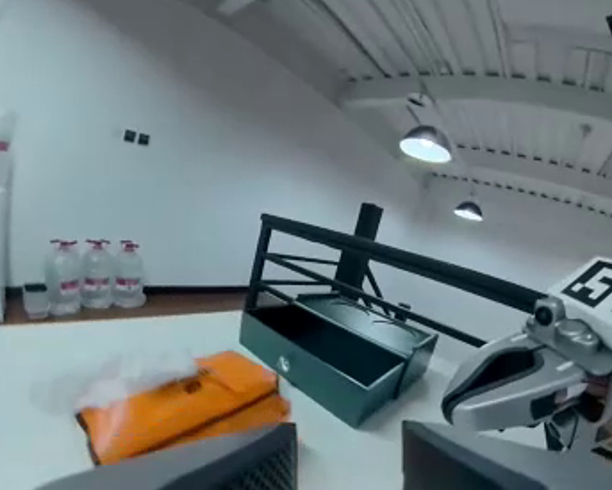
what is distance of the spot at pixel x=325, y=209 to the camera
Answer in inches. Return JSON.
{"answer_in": 145.7}

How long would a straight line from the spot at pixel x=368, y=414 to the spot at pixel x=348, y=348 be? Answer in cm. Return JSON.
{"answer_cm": 13.1}

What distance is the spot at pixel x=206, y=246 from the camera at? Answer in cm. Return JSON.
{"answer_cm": 273.8}

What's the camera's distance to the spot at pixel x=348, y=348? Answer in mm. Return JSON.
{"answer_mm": 401}

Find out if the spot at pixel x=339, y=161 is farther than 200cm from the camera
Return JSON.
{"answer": true}

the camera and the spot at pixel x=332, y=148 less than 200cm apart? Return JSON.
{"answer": false}

